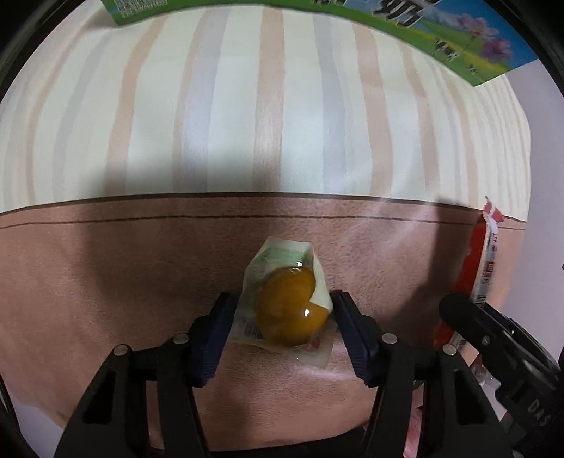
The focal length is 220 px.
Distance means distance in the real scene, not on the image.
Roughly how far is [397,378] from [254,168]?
10.8 cm

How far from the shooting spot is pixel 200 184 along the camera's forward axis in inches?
4.05

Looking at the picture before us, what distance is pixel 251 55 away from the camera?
0.274 ft

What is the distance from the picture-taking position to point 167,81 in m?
0.08

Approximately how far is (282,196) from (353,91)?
2.95 inches

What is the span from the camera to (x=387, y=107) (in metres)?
0.10

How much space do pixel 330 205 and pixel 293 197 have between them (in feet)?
0.07

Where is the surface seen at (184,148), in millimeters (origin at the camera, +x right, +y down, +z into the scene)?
(-52, -47, 97)

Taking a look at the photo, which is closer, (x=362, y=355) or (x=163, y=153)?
(x=362, y=355)

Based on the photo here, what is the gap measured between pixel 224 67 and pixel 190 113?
3.2 cm

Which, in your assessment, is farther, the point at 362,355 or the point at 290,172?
the point at 290,172

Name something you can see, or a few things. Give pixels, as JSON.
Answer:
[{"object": "blue-and-green milk carton", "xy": [458, 39]}, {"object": "round amber-brown snack", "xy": [287, 310]}, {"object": "cloth", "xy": [106, 282]}]

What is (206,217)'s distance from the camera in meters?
0.11

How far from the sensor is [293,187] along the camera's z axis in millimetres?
109

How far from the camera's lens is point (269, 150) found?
103mm

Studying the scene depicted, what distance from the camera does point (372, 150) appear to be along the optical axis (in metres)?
0.11

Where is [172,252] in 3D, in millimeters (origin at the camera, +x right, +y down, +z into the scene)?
(-61, 7, 107)
